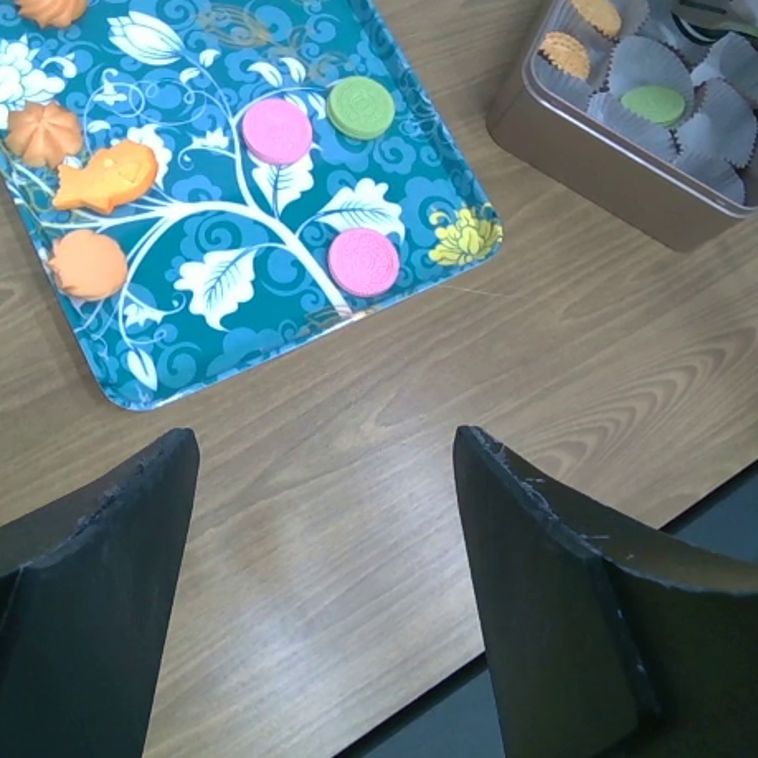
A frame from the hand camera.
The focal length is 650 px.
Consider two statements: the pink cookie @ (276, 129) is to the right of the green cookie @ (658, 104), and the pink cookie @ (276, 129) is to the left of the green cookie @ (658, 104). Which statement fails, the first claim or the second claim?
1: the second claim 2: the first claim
2
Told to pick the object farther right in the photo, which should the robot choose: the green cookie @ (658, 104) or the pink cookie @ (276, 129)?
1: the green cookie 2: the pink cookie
1
